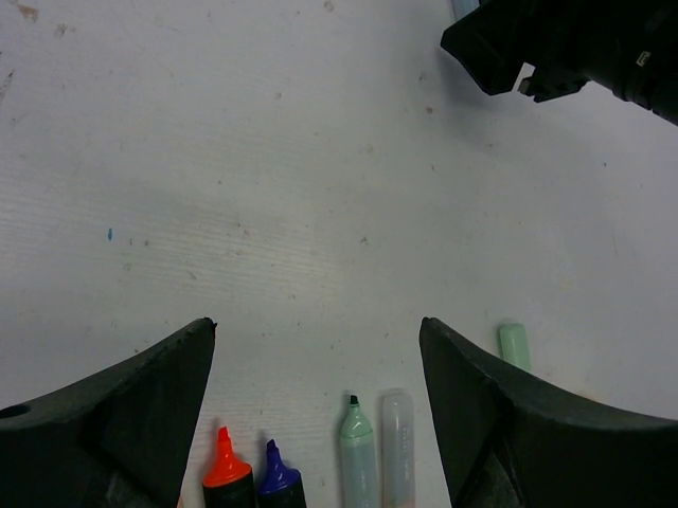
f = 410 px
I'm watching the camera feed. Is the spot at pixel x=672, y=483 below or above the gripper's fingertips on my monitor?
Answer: below
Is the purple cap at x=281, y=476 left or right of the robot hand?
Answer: left
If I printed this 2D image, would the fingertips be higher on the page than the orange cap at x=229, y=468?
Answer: yes
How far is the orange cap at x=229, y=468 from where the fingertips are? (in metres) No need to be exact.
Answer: 0.13
